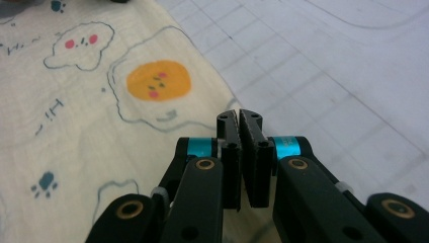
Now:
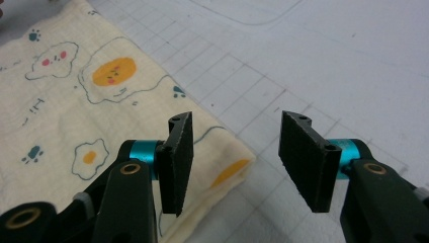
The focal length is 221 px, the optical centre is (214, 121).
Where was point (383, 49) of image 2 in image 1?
out of view
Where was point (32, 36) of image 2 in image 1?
[55, 5]
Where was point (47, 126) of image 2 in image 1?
[65, 141]
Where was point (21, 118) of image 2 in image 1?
[35, 124]
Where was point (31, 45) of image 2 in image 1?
[54, 16]
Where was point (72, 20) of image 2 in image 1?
out of view
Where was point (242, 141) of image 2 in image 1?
hidden
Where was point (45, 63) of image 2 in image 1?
[68, 45]
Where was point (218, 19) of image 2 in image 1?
[307, 11]
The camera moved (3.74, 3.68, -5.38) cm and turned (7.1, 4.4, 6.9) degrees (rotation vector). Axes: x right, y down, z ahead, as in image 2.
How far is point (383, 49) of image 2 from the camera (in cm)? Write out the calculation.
Match in image 1: out of view, so can't triangulate
Depth ≈ 15.3 cm
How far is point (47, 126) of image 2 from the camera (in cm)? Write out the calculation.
Match in image 1: (65, 141)
Lens distortion: small
With the camera's turn undone = (65, 141) rotated by (-7.1, -4.4, -6.9) degrees = (40, 192)
Disparity in y = 192 - 126 = 66 px
Pixels from centre = 192 - 121 = 71 px
Depth = (focal length * move down - pixels from centre * move ahead) / disparity = (221 * 3.68 - 71 * (-5.38)) / 66 = (813.28 - (-381.98)) / 66 = 1195.26 / 66 = 18.1 cm
